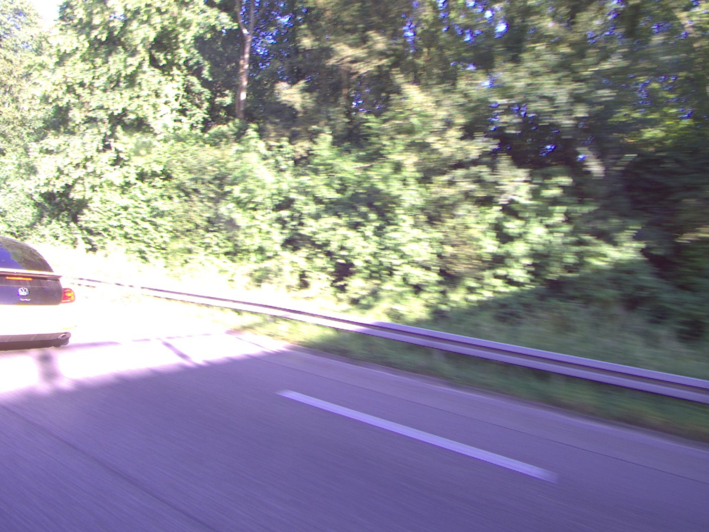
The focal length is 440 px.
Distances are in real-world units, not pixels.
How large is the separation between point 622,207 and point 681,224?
127 cm

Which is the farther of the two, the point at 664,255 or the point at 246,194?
the point at 246,194

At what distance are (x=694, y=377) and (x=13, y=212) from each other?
27331mm

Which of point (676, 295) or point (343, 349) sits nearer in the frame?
point (343, 349)

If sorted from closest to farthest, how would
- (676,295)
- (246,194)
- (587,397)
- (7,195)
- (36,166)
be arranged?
(587,397) → (676,295) → (246,194) → (36,166) → (7,195)

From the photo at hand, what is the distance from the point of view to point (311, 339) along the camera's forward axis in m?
9.15

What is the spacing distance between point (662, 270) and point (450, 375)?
278 inches

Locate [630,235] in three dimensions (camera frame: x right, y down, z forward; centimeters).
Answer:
(676, -73, 1120)

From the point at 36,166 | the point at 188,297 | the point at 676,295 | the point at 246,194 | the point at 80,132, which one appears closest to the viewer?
the point at 676,295

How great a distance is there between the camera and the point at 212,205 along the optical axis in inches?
609

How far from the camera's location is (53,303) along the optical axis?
484 centimetres

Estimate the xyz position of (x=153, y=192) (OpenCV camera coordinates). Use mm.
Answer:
(-8044, -2818, 17125)

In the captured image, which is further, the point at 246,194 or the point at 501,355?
the point at 246,194

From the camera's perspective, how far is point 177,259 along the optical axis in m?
16.1

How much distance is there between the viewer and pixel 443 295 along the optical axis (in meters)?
11.6

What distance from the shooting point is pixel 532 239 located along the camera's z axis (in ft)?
34.8

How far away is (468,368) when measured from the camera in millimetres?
7915

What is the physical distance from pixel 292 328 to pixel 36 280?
5536 mm

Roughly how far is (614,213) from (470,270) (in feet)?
12.9

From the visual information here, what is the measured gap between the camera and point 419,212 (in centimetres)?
1205

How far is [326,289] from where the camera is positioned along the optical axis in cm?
1387

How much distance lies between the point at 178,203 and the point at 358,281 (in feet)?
27.5

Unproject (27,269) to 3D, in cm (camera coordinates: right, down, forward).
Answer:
(-383, 4, 491)
